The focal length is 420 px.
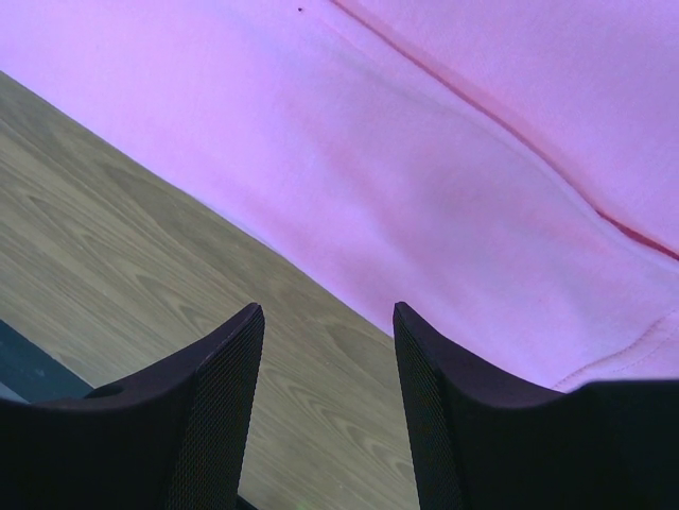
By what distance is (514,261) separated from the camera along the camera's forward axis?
0.578ft

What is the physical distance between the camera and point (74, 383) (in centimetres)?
39.9

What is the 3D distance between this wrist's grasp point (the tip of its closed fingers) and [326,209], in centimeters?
6.3

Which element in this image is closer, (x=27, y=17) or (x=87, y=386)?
(x=27, y=17)

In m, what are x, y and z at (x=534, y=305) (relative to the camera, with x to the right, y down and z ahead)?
(0.084, 0.021, 0.183)

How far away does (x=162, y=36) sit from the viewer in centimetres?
18.0

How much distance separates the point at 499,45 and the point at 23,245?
1.123ft

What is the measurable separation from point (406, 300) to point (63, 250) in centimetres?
24.7

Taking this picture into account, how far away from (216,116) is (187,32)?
0.115 feet

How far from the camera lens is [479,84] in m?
0.147

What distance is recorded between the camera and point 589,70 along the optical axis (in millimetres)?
134

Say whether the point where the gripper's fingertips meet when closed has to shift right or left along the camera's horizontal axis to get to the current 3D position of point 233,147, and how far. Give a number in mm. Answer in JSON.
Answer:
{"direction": "left", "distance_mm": 45}

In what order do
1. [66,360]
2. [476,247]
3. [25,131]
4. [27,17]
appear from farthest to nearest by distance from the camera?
1. [66,360]
2. [25,131]
3. [27,17]
4. [476,247]

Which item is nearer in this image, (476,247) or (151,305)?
(476,247)

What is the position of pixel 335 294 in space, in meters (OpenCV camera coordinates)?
(-0.003, 0.019, 0.218)

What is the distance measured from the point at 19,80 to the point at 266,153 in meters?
0.148

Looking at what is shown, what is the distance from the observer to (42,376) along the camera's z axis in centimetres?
42.0

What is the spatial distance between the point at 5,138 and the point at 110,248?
89 millimetres

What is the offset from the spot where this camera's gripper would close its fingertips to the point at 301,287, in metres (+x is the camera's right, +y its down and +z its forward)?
(-0.017, -0.003, 0.083)

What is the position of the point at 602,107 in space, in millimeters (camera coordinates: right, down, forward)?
(87, -50, 138)

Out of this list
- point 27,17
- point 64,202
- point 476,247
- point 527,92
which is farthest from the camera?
point 64,202

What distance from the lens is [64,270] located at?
30.7 centimetres

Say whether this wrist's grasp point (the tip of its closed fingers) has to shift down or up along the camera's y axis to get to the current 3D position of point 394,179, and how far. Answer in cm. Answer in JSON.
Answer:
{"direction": "up", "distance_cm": 5.3}

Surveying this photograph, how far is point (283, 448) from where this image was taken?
32.3 centimetres

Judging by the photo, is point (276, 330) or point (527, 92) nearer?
point (527, 92)

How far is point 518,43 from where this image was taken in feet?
0.449
